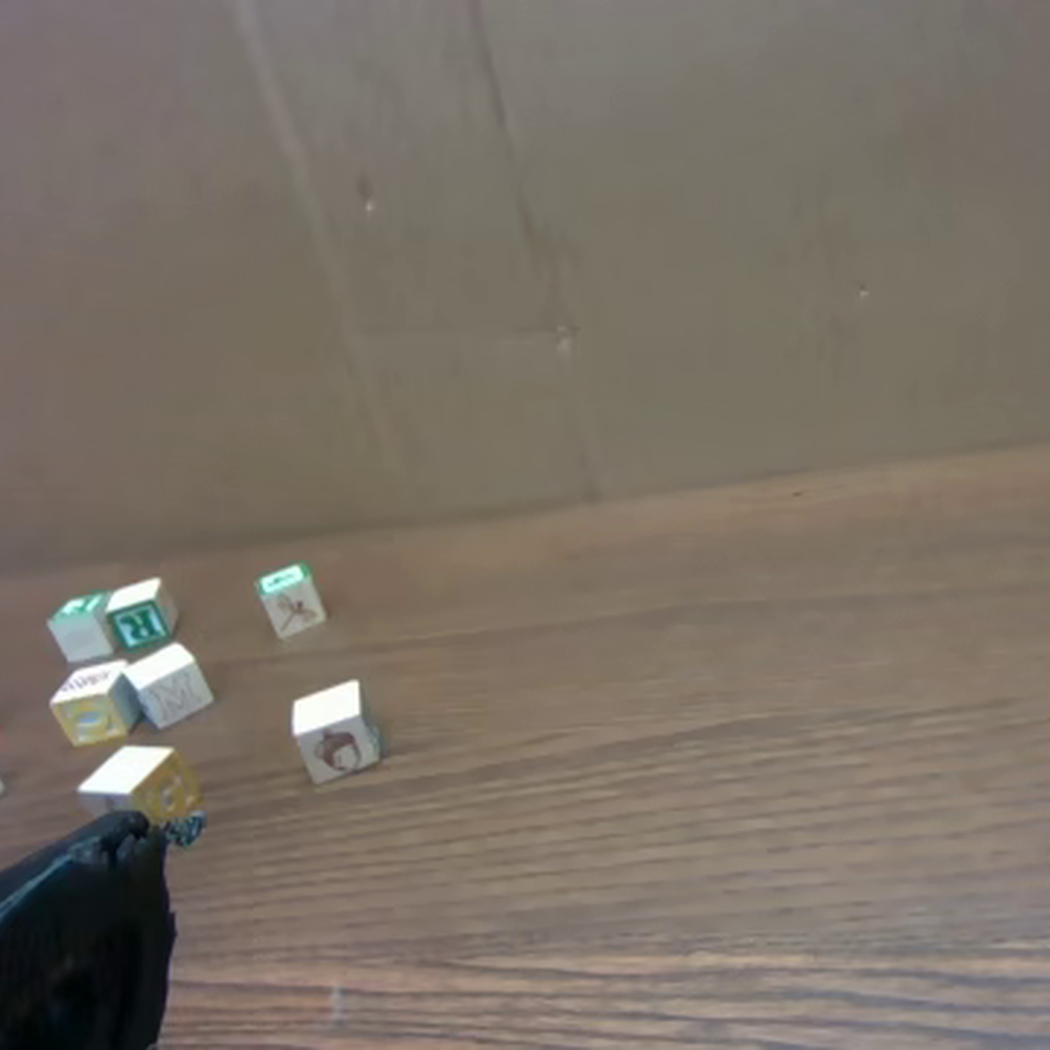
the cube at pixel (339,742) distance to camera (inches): 17
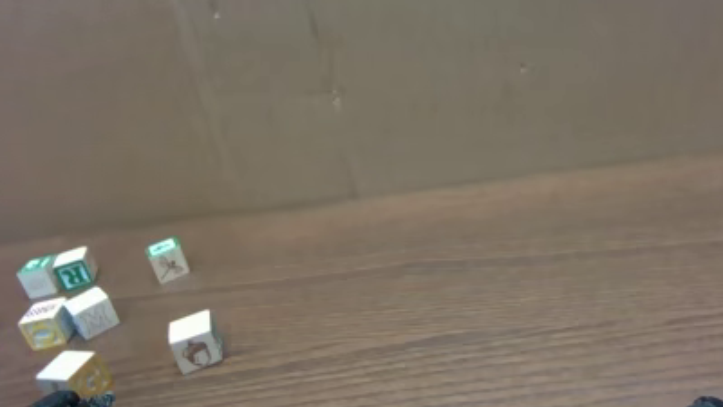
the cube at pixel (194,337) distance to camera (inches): 16
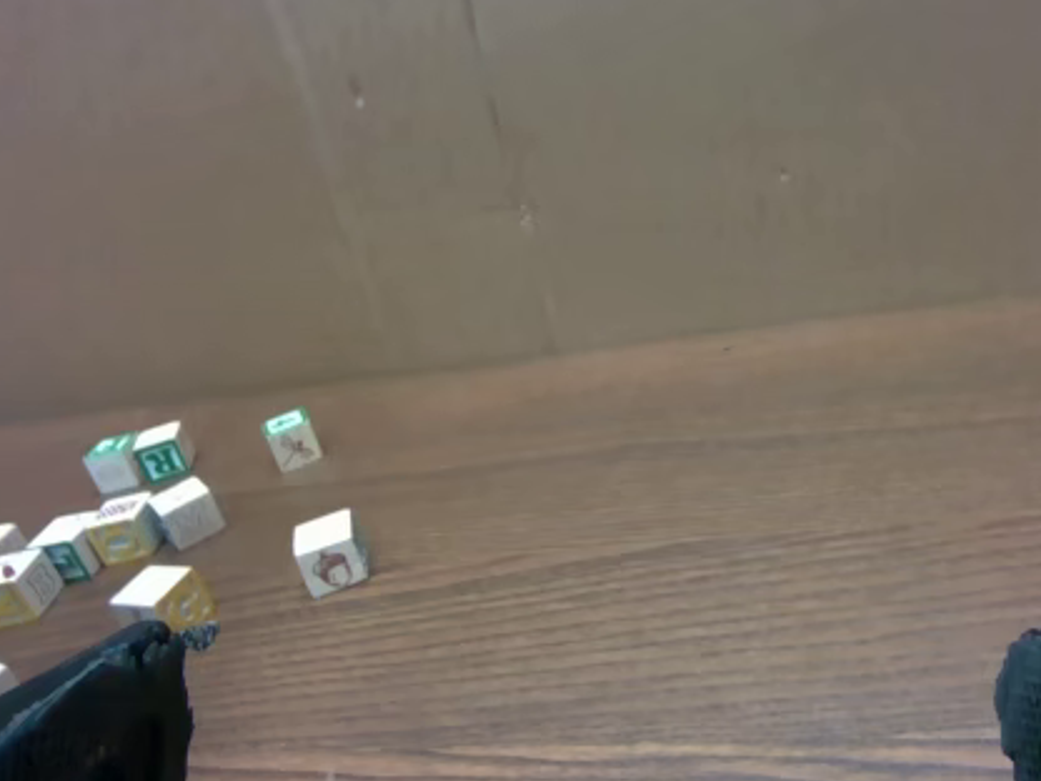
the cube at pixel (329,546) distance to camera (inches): 16
